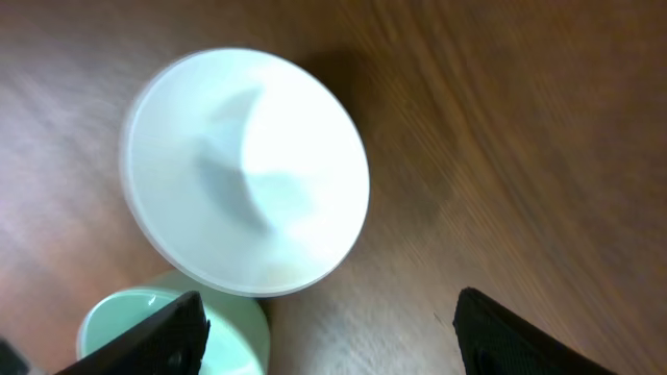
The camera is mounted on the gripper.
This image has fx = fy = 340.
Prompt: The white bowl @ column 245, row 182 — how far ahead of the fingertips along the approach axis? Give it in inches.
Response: About 4.7 inches.

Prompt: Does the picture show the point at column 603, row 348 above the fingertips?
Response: No.

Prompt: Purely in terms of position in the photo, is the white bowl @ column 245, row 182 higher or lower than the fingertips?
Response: Higher.

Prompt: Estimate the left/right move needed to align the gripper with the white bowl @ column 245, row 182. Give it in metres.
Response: Left by 0.054 metres.

